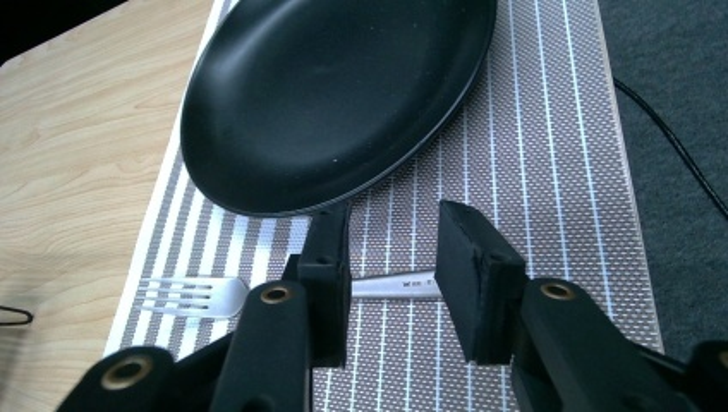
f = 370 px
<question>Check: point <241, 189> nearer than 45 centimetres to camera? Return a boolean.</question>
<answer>True</answer>
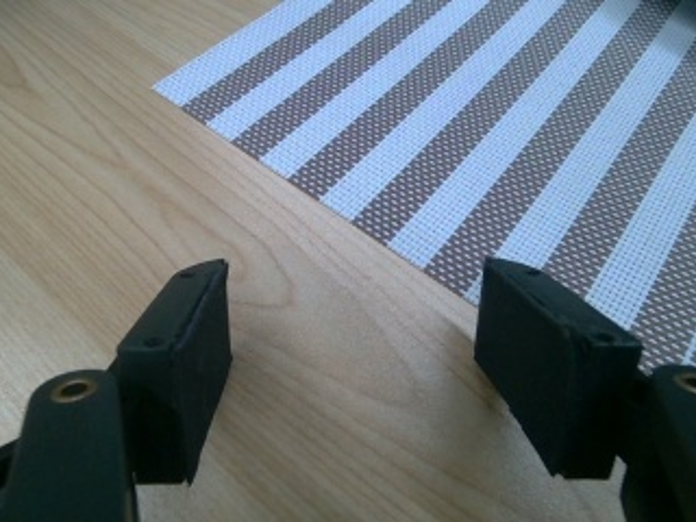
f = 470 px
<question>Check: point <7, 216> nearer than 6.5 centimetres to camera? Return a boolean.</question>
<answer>False</answer>
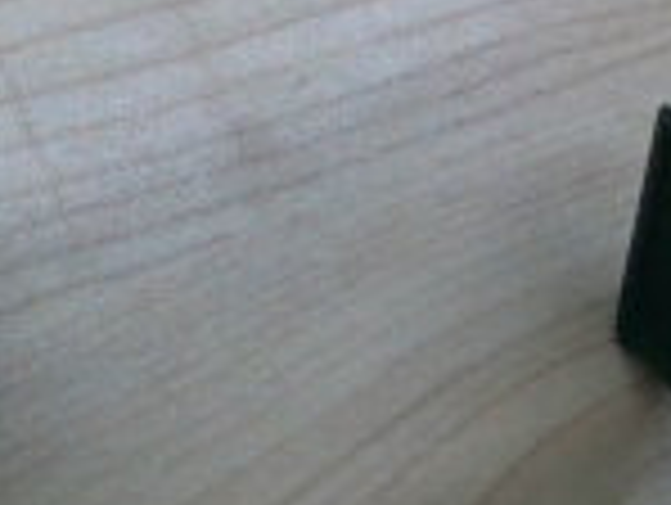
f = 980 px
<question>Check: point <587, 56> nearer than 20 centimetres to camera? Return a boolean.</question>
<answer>True</answer>
